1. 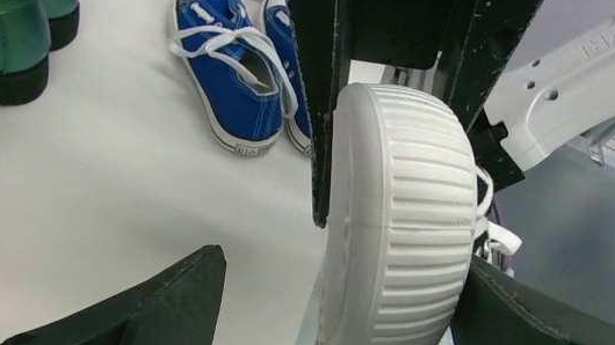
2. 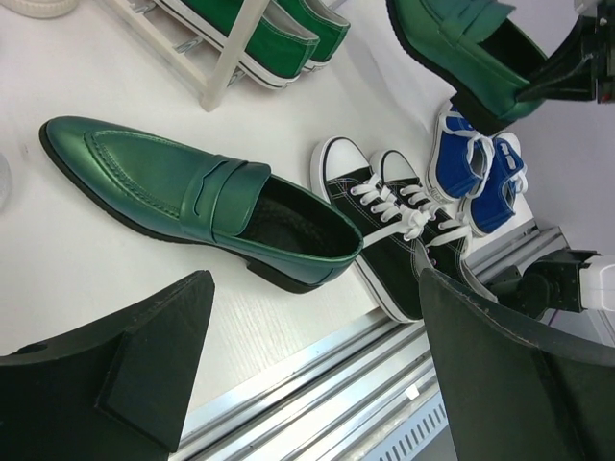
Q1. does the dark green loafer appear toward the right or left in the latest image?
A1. Left.

